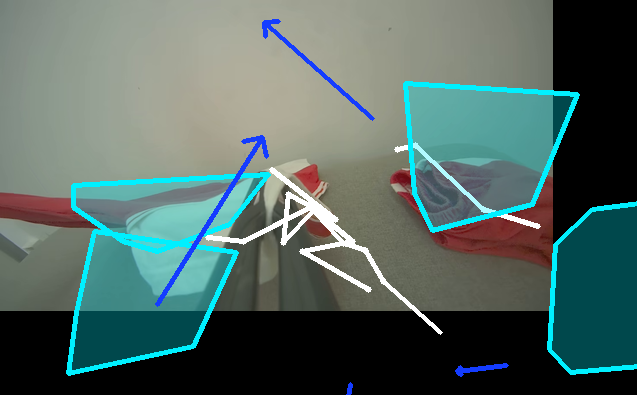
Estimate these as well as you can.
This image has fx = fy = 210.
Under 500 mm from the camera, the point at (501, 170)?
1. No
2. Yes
2.
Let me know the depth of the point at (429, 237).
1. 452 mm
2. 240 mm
2.
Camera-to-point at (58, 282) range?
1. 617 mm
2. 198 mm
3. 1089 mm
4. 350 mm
4.
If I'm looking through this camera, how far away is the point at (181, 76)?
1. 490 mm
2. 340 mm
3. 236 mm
1.
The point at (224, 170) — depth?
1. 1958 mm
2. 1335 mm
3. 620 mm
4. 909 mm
3.
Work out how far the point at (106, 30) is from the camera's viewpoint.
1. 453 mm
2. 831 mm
1.
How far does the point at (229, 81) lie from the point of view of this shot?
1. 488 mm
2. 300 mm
1.
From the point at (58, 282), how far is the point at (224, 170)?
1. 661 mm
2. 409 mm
2.
